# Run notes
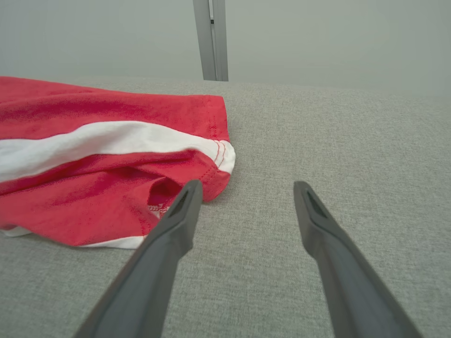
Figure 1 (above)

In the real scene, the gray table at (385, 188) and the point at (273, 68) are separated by 21 inches, point to point.
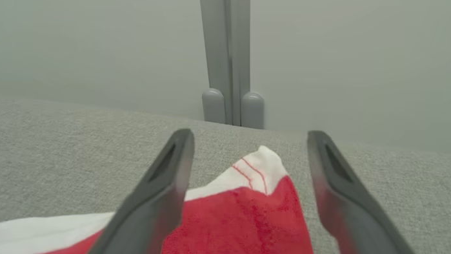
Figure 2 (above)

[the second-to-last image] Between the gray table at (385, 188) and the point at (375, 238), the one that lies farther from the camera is the gray table at (385, 188).
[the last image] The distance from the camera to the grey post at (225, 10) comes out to 19 inches.
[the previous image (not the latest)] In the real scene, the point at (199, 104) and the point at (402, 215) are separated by 8 inches, point to point.
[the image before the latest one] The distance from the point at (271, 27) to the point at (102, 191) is 22 inches.
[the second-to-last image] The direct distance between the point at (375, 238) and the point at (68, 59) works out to 36 inches.
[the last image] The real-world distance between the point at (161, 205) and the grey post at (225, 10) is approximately 17 inches.
